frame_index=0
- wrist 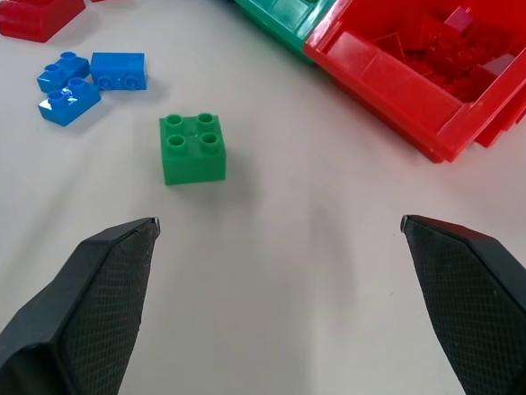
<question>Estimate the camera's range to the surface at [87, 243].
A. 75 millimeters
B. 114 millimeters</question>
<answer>A</answer>
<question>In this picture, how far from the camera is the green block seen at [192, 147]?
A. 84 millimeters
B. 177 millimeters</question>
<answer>B</answer>
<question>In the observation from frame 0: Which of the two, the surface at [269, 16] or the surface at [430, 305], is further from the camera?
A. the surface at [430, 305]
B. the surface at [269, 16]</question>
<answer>B</answer>
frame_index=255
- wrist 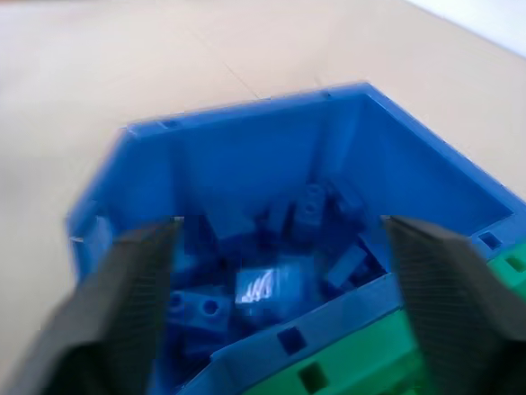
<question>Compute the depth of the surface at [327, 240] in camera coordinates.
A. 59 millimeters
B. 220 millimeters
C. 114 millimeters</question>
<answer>B</answer>
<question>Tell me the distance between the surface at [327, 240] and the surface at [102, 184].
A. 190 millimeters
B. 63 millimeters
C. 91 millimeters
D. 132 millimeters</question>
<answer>D</answer>
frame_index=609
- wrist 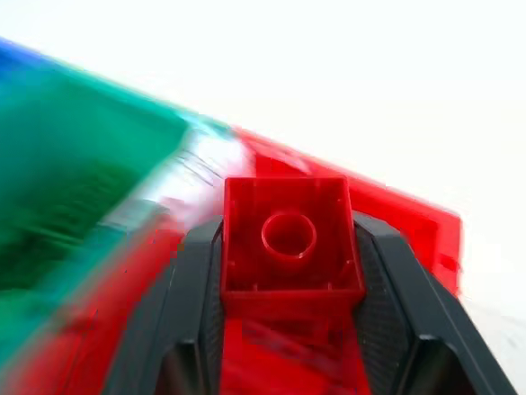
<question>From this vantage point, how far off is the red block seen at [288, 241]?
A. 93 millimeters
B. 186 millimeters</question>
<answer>A</answer>
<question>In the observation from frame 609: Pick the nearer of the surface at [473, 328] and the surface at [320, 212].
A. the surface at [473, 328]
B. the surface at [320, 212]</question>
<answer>A</answer>
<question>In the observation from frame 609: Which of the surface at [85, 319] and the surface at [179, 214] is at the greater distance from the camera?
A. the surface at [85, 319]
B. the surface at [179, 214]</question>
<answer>B</answer>
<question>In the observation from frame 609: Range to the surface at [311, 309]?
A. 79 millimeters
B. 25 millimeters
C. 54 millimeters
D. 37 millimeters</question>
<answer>A</answer>
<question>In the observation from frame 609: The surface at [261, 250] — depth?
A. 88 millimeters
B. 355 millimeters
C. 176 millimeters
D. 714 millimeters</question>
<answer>A</answer>
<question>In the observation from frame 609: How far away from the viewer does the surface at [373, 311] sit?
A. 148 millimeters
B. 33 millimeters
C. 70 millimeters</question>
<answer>C</answer>
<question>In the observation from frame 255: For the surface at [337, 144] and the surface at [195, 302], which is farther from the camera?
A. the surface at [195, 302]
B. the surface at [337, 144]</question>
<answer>B</answer>
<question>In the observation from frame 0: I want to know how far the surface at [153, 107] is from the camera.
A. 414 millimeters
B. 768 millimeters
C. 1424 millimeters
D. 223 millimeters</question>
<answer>D</answer>
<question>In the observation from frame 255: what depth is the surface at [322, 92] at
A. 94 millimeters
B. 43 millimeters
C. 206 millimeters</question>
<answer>C</answer>
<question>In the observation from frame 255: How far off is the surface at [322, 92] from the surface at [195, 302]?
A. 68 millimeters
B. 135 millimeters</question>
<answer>B</answer>
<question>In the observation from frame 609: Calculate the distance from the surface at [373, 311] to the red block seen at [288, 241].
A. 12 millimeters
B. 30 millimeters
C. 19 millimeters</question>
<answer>B</answer>
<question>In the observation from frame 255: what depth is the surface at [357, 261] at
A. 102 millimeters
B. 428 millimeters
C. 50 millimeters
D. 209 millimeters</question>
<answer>D</answer>
